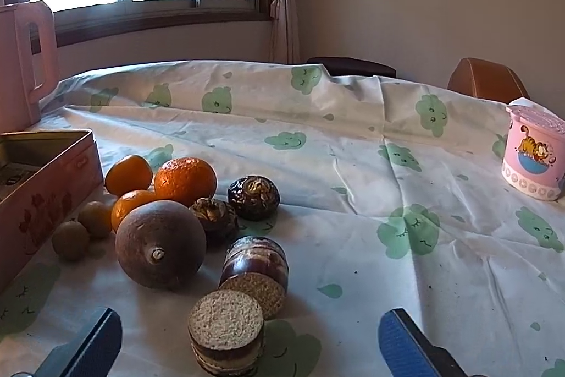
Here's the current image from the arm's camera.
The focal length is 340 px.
If the large brown round fruit at (160,240) and the kettle are sorted by x with reverse=False, which ends up last, the kettle or the large brown round fruit at (160,240)?
A) the kettle
B) the large brown round fruit
B
Relative to the pink cartoon cup, does the large brown round fruit at (160,240) belong to the background or the foreground of the shot?
A) the foreground
B) the background
A
Explaining to a person looking back at the camera: is the large brown round fruit at (160,240) on their right or left relative to the kettle?
A) right
B) left
B
Compared with the kettle, does the pink cartoon cup need the focus ring turned more toward minimum focus?
A) yes
B) no
A
Would a gripper nudging the pink cartoon cup straight to the image's vertical midline push it right or left?
A) right
B) left
B
To reach the pink cartoon cup from the image centre, should the gripper move away from or towards the image's right edge?
A) away from
B) towards
B
